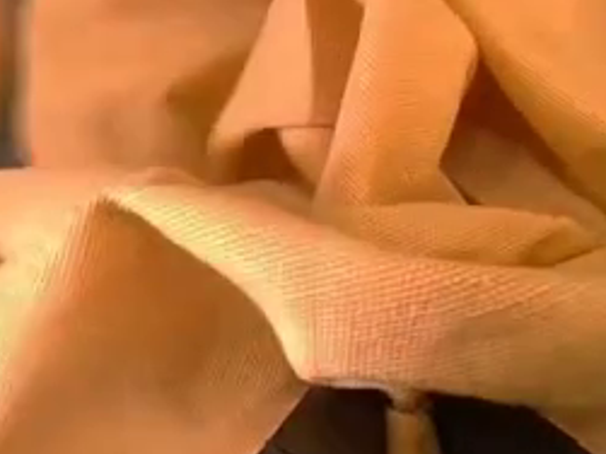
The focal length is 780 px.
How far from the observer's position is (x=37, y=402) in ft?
0.368

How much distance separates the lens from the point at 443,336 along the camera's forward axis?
8.5 cm

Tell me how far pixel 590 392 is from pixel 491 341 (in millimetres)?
14

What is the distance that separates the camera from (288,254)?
0.089 meters

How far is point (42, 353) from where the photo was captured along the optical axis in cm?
11.1

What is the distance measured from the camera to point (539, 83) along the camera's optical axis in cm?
12.0

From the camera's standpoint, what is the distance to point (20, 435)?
111mm

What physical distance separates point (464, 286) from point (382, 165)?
2.7 cm

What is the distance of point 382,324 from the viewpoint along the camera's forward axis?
8.5 cm

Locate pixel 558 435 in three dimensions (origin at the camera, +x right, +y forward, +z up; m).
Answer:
(0.025, 0.076, -0.021)

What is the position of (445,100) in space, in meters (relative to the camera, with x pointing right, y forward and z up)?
(0.021, 0.113, 0.018)

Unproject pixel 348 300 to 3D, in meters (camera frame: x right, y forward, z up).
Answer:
(0.005, 0.085, -0.008)

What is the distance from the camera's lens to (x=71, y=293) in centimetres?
11.2

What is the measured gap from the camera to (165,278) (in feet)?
0.375
